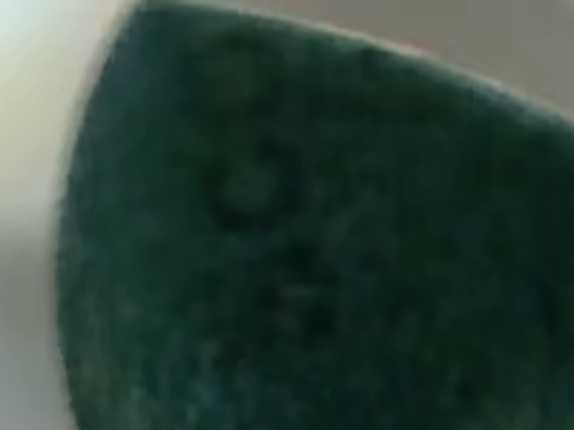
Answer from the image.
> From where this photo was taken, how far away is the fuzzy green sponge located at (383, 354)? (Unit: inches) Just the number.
3.2
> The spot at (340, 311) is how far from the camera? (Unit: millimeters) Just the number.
81
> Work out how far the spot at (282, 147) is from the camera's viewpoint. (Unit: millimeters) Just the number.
83
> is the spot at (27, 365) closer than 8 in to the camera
Yes
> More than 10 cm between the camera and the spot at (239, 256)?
No
